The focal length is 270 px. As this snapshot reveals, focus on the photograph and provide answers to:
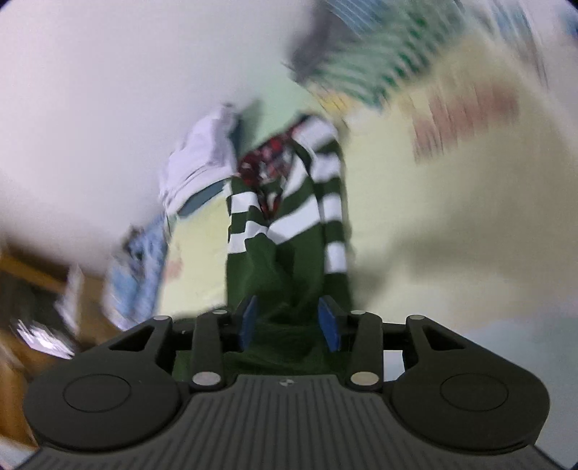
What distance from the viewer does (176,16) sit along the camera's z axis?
375 millimetres

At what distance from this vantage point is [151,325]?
0.260 ft

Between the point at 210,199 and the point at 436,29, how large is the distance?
20.55 inches

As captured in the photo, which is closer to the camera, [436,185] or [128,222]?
[436,185]

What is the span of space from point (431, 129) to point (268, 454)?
289mm

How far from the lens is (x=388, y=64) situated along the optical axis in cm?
26.9

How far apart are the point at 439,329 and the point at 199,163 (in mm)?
504

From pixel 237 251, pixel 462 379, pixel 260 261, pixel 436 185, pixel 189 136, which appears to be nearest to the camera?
pixel 462 379

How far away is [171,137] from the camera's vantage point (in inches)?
26.96

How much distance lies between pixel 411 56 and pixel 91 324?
163.9 centimetres

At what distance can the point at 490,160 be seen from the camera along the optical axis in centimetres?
18.0

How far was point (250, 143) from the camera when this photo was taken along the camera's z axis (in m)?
0.528

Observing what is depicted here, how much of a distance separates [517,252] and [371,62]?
281mm

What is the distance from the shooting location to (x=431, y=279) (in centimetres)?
19.5

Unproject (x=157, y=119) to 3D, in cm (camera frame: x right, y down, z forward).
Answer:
(-35.8, -31.6, 62.3)

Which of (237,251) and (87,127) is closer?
(237,251)

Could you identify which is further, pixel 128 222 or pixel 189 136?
pixel 128 222

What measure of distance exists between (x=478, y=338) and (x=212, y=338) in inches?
7.18

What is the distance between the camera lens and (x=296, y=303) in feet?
0.860

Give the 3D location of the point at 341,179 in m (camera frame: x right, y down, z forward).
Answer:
(0.061, -0.066, 0.310)

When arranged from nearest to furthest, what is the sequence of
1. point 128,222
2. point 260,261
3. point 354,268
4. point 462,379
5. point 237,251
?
1. point 462,379
2. point 354,268
3. point 260,261
4. point 237,251
5. point 128,222

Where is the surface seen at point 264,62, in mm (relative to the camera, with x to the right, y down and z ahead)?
(-54, -379, 501)

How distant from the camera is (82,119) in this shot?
0.569 metres
